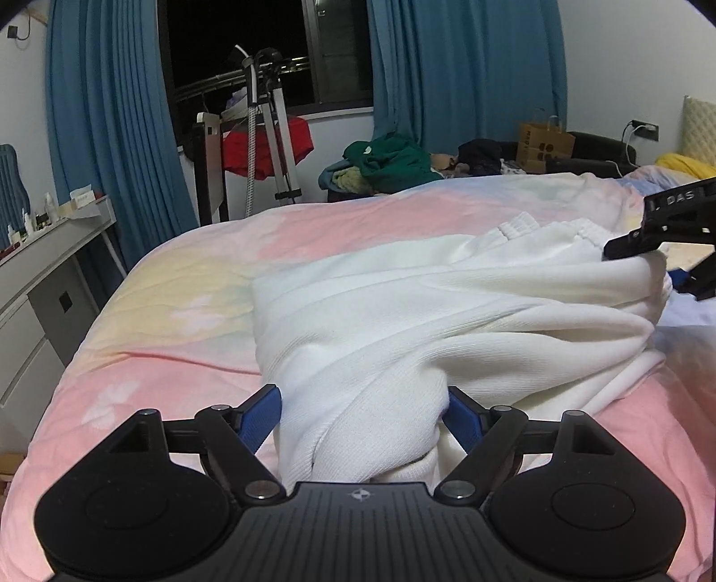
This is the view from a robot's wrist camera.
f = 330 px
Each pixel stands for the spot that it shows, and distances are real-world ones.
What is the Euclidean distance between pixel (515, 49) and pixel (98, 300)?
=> about 3.05 m
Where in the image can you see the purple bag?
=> I can't tell, because I don't see any purple bag.
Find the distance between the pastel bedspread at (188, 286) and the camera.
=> about 0.43 m
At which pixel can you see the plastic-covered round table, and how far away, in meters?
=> I don't see the plastic-covered round table anywhere in the frame.
